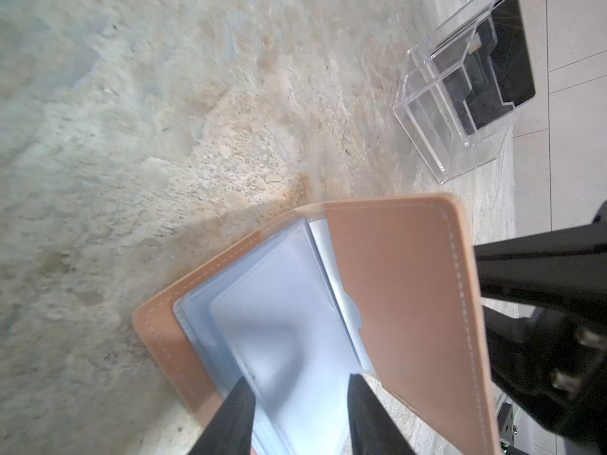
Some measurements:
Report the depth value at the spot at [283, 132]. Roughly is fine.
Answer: 13 cm
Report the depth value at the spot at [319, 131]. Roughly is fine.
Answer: 15 cm
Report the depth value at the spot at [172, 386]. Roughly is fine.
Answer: 9 cm
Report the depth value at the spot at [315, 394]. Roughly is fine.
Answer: 13 cm
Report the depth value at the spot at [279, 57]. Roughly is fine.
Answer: 13 cm
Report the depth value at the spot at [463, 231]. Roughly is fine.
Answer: 6 cm
